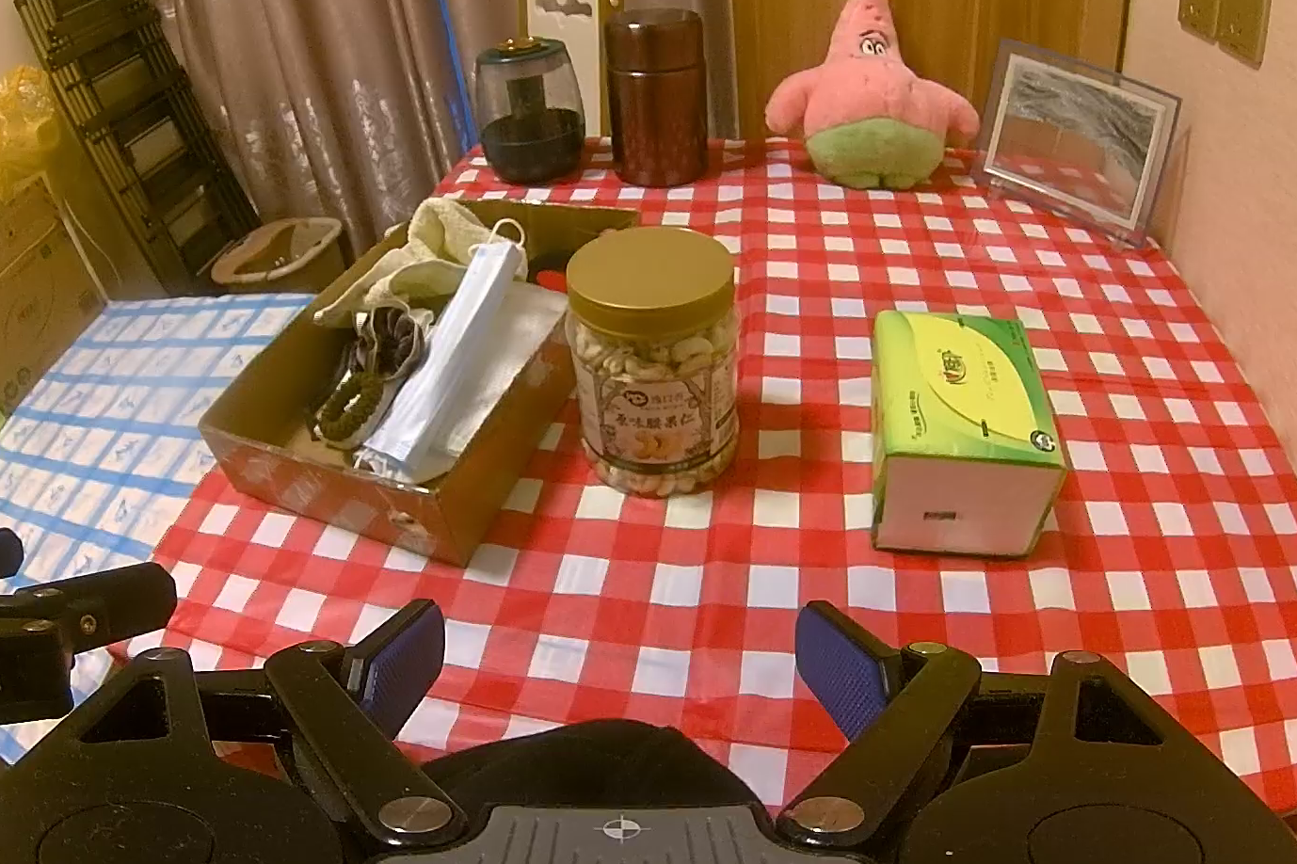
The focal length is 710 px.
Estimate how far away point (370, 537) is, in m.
0.421
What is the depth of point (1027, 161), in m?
0.631
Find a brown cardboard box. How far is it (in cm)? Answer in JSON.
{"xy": [435, 518], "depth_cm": 37.2}
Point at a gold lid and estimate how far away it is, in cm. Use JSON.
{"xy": [650, 276], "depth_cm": 36.7}
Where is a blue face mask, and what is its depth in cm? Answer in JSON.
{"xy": [458, 358], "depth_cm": 45.4}
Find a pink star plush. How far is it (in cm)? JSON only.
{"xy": [872, 94], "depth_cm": 62.2}
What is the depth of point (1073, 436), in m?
0.415
